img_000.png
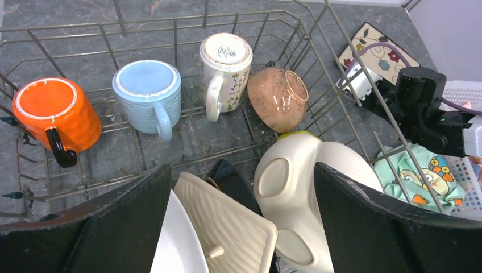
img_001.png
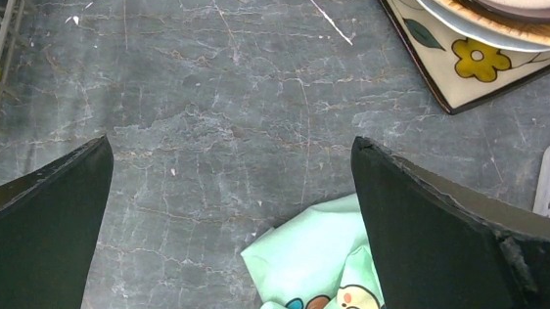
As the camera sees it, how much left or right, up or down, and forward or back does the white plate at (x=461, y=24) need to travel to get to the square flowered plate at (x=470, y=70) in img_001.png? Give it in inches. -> 1.0 inches right, 1.3 inches down and 1.4 inches forward
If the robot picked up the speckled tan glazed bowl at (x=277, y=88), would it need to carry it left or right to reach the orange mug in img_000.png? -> left
